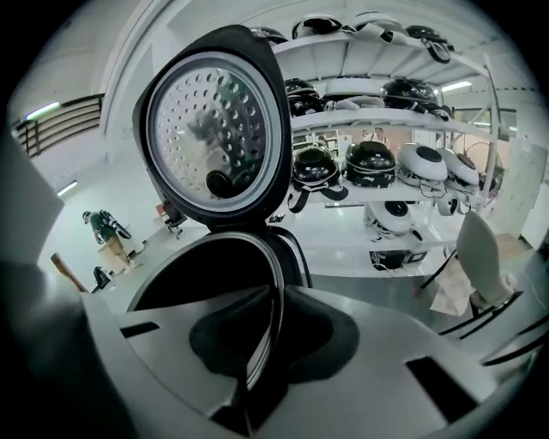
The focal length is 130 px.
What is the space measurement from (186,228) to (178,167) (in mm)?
1888

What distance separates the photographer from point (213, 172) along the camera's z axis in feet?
0.565

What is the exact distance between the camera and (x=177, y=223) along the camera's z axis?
314.2 cm

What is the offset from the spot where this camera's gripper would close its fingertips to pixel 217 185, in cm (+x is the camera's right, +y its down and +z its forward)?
(-8.4, -11.2, 7.4)

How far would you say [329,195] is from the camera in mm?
651

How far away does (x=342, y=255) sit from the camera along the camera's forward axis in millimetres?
1338

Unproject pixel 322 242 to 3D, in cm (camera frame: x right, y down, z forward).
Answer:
(37.5, 14.8, 103.6)

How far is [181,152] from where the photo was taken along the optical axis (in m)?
0.159

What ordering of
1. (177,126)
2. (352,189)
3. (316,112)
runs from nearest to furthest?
(177,126)
(316,112)
(352,189)

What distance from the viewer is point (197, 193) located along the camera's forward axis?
0.644ft

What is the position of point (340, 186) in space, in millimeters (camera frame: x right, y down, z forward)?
(348, -209, 658)

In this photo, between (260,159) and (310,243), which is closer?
(260,159)

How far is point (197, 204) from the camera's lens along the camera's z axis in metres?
0.202

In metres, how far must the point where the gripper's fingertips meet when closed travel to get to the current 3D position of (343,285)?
1.375

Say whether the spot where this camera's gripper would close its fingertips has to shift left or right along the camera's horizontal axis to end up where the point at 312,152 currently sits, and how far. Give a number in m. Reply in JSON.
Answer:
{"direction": "right", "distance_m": 0.240}

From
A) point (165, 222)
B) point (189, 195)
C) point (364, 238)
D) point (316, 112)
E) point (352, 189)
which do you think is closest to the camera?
point (189, 195)

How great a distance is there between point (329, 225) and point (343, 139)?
203.35 inches

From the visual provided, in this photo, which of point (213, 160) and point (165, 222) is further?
point (165, 222)

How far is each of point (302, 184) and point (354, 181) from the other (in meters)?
0.345

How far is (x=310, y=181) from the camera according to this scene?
2.486 feet

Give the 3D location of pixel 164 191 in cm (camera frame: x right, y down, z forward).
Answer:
(-20.6, -6.0, 18.8)

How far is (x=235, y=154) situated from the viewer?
0.511 ft

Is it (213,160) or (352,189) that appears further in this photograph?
(352,189)

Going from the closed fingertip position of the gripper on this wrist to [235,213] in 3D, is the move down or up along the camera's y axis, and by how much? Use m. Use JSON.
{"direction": "up", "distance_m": 0.070}

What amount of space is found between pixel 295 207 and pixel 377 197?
47.9 cm

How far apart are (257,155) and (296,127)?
59.5 cm
